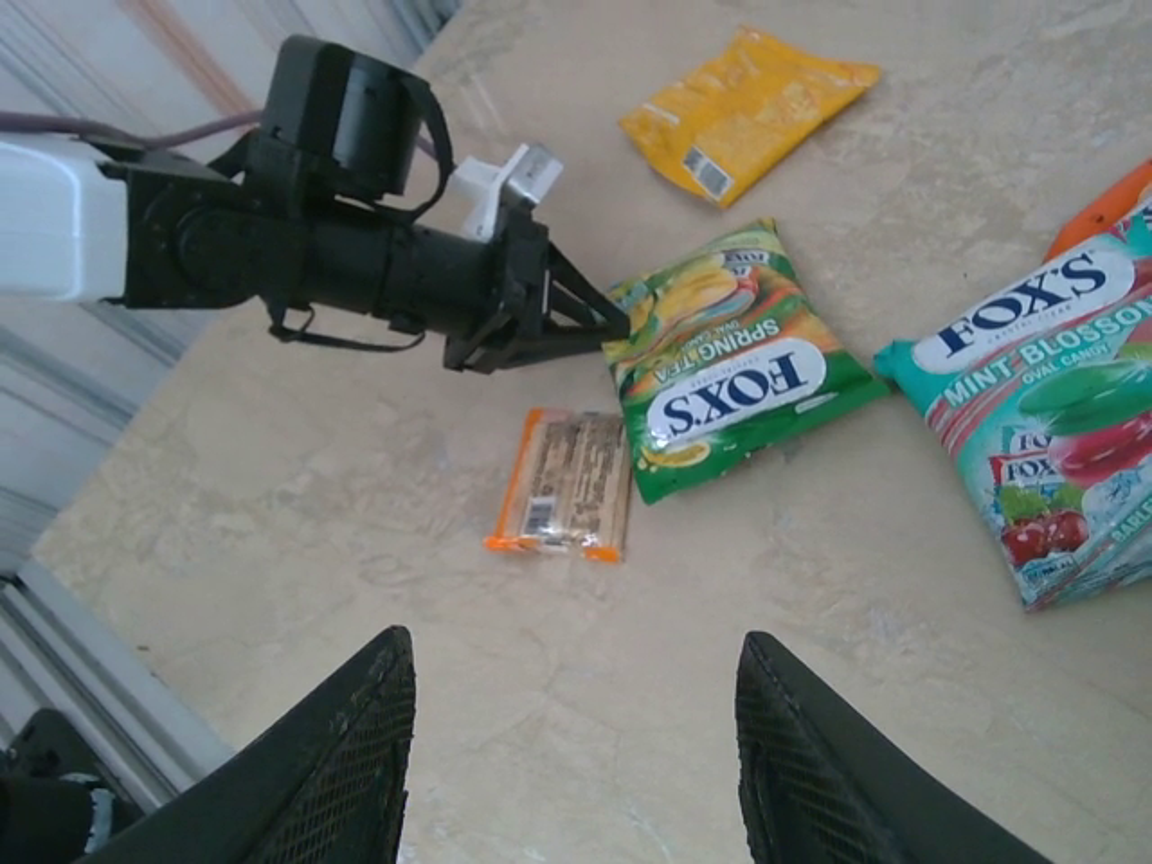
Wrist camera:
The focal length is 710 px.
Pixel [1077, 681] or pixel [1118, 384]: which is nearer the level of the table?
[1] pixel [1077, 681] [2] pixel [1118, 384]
[1]
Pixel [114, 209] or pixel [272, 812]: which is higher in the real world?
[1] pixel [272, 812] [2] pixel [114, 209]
[1]
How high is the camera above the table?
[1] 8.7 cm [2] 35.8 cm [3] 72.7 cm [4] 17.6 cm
[2]
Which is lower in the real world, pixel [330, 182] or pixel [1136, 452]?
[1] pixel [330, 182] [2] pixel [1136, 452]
[2]
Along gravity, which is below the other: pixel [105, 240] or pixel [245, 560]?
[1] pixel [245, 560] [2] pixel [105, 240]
[1]
